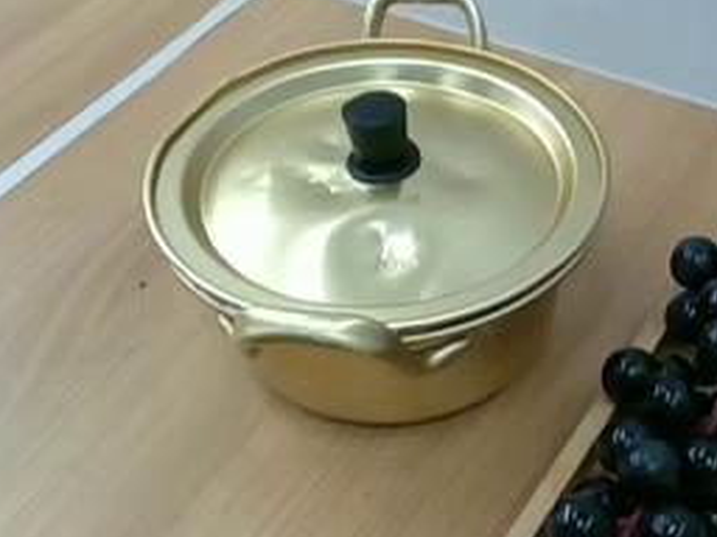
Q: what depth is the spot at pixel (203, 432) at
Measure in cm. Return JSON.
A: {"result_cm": 42.6}
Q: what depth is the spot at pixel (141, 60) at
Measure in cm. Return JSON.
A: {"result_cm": 62.5}
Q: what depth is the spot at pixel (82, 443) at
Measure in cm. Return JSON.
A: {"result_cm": 42.9}
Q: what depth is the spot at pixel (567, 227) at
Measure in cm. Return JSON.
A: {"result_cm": 38.1}
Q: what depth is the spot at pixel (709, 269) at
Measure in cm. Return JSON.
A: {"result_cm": 39.1}
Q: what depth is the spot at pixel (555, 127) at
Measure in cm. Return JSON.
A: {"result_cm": 42.4}
